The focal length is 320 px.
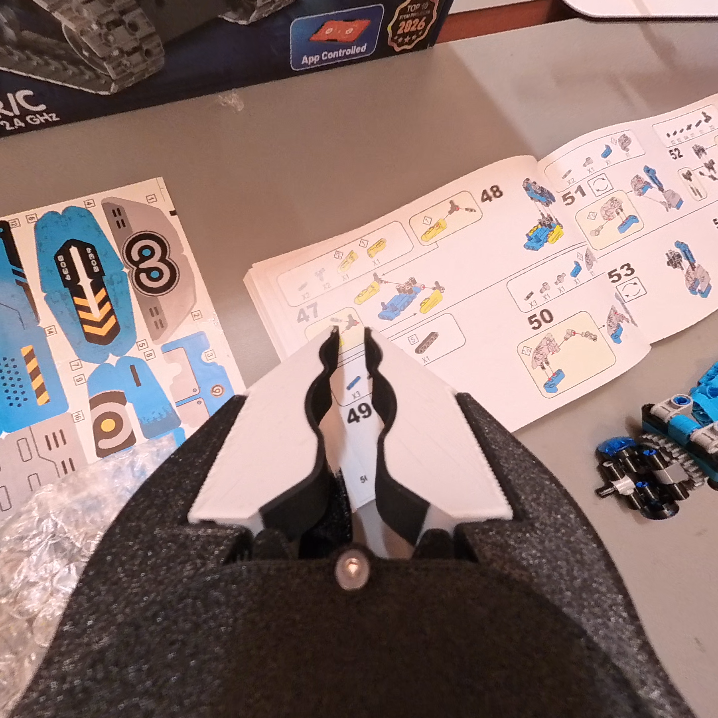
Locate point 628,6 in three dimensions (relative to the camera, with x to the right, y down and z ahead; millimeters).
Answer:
(196, -256, 238)

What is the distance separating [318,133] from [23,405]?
19.8cm

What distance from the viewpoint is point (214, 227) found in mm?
165

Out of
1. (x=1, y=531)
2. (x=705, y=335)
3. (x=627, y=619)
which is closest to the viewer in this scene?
(x=627, y=619)

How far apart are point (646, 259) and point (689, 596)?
180 mm

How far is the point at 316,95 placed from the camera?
18.8 centimetres

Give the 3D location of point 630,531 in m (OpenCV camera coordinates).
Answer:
(0.141, 0.090, 0.167)

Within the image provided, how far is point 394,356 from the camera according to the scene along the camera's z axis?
11.2cm

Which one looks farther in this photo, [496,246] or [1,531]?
[496,246]

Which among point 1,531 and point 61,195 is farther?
point 61,195

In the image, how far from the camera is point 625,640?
0.155 ft

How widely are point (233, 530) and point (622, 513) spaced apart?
0.201m

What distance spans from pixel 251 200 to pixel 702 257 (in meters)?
0.266

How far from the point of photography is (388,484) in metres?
0.072

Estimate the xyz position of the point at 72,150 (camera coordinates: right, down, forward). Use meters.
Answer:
(-0.144, -0.104, 0.161)

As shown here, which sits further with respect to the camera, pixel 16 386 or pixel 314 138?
pixel 314 138

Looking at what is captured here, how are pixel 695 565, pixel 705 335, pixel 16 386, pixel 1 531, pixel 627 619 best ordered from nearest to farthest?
1. pixel 627 619
2. pixel 1 531
3. pixel 16 386
4. pixel 695 565
5. pixel 705 335

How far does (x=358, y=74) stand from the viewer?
0.195 meters

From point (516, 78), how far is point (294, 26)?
147mm

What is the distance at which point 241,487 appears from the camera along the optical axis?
68 mm

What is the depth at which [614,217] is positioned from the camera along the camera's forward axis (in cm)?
18.8

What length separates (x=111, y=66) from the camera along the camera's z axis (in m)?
0.147

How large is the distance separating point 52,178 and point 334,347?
166 millimetres
